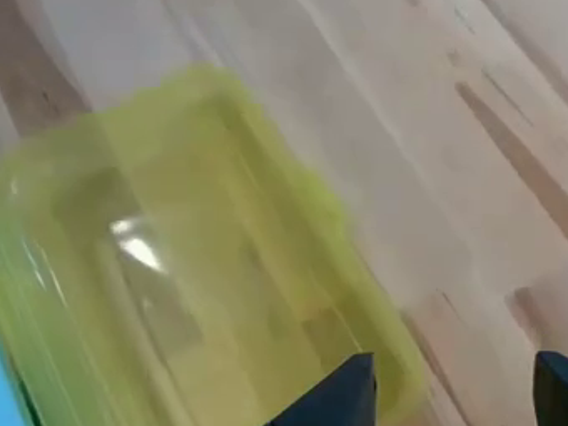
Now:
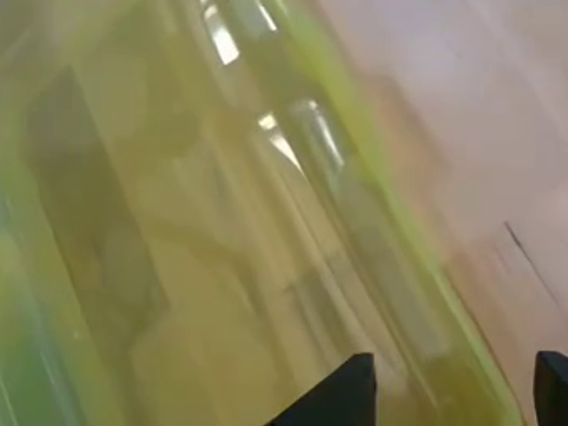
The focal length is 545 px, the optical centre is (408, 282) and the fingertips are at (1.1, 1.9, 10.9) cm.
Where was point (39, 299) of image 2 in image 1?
[83, 327]
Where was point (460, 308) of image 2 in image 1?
[415, 342]
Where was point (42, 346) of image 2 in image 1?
[91, 362]
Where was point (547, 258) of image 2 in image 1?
[462, 309]
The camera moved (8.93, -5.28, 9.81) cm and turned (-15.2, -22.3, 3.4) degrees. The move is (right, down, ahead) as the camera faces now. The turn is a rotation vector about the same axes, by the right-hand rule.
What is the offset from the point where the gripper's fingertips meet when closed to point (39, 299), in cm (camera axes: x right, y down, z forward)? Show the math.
Match in image 1: (83, 327)
Lens distortion: small
Without the rotation = (83, 327) rotated by (15.2, 22.3, -3.4) degrees = (324, 194)
Parallax in x = 324 - 39 = 285 px
Pixels from centre = 324 - 408 = -84 px
Depth = (focal length × move right - pixels from centre × move ahead) / parallax = (545 × 8.93 - (-84) × 9.81) / 285 = (4866.85 - (-824.04)) / 285 = 5690.89 / 285 = 20.0 cm
Right of the camera ≈ -13.7 cm
Down from the camera ≈ 0.6 cm
Offset = (right, down, depth) - fingertips = (-13.7, 0.6, 20.0) - (1.1, 1.9, 10.9) = (-14.8, -1.3, 9.1) cm
Between the fingers? no
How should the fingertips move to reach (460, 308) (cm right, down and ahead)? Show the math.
Match in image 1: (415, 342)
Lens distortion: small
Without the rotation = (415, 342) rotated by (15.2, 22.3, -3.4) degrees = (641, 186)
Parallax in x = 641 - 460 = 181 px
Pixels from centre = 641 - 408 = 233 px
Depth = (focal length × move right - pixels from centre × move ahead) / parallax = (545 × 8.93 - 233 × 9.81) / 181 = (4866.85 - 2285.73) / 181 = 2581.12 / 181 = 14.3 cm
Right of the camera = (x - centre x) × depth / focal length = (460 - 408) × 14.3 / 545 = 1.4 cm
Down from the camera = (y - centre y) × depth / focal length = (308 - 282) × 14.3 / 545 = 0.7 cm
Offset = (right, down, depth) - fingertips = (1.4, 0.7, 14.3) - (1.1, 1.9, 10.9) = (0.3, -1.2, 3.4) cm
Between the fingers? no
